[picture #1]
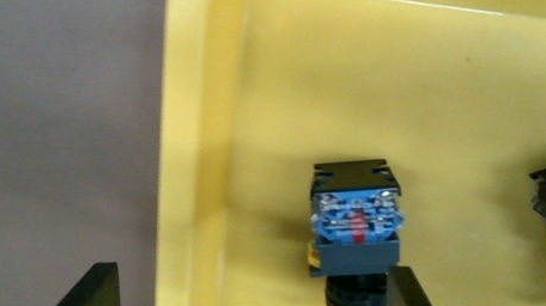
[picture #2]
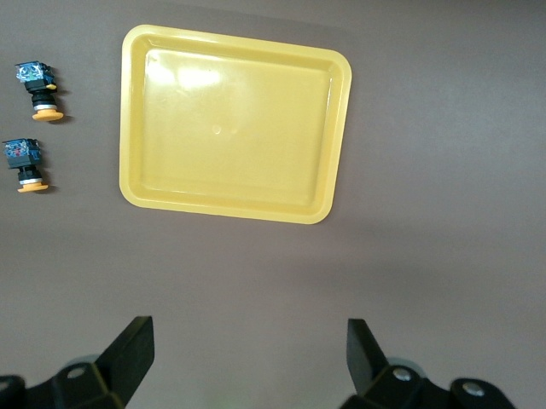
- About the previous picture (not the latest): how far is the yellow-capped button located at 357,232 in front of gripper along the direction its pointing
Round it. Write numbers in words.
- two centimetres
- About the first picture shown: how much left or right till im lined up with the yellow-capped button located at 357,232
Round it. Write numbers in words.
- right by four centimetres
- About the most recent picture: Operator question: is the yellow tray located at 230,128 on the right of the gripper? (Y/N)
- N
